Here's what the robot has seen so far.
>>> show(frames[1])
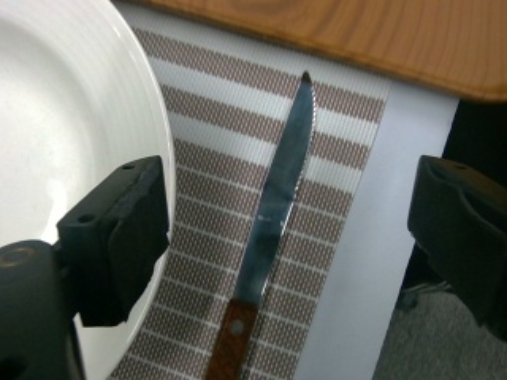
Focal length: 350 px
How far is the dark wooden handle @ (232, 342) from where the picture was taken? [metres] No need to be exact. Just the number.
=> 0.14
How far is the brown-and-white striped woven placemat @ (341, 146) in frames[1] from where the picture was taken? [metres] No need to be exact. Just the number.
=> 0.16
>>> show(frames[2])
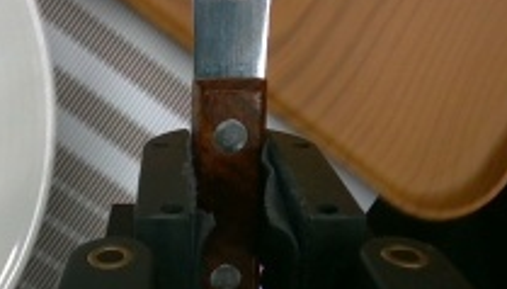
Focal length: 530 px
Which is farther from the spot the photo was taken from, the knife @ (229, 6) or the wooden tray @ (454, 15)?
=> wooden tray
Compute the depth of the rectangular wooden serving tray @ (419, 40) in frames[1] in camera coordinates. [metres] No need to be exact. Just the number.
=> 0.15
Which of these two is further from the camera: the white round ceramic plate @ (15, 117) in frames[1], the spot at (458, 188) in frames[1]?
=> white round ceramic plate @ (15, 117) in frames[1]
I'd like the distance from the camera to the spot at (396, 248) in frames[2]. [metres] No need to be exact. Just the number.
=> 0.08
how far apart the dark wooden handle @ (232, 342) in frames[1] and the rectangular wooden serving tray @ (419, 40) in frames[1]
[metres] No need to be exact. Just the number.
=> 0.16
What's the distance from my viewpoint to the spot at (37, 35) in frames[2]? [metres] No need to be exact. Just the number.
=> 0.15
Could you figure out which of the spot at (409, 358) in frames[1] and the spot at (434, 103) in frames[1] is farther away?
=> spot at (409, 358) in frames[1]
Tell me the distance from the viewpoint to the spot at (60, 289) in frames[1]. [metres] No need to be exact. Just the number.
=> 0.06
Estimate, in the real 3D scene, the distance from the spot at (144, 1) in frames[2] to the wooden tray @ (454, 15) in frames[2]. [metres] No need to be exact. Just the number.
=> 0.12
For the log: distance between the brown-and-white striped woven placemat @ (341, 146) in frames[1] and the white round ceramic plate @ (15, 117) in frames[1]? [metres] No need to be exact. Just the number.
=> 0.15
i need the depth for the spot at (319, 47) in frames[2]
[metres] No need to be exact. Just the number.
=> 0.21
